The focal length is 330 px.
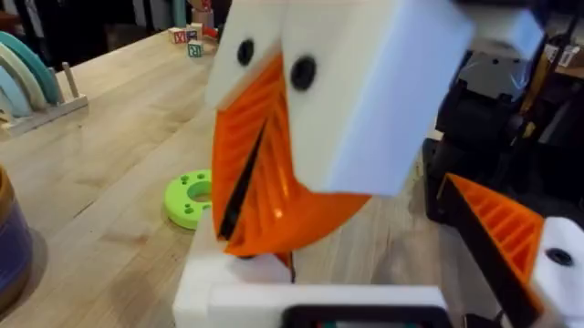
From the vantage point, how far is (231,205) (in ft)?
0.489

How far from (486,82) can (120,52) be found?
74.6cm

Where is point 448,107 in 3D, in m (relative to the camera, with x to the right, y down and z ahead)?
(0.193, -0.072, 0.403)

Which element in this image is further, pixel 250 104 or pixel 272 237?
pixel 250 104

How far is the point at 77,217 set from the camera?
0.364 meters

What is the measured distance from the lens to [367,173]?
9.9 centimetres

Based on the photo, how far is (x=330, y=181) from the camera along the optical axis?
96mm

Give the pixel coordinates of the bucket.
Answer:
[9, 246]

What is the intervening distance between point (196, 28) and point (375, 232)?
759 mm

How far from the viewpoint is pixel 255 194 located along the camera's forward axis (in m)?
0.132

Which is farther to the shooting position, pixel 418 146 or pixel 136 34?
pixel 136 34

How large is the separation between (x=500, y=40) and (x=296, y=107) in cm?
6.6

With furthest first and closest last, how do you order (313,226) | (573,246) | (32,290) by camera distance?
(32,290) → (573,246) → (313,226)

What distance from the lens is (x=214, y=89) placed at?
0.526ft

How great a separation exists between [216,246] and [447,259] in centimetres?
30.9

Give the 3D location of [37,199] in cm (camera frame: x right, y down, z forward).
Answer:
(-28.7, 3.7, 37.8)

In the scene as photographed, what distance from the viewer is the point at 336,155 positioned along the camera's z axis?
0.093 meters

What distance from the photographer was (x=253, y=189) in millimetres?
133
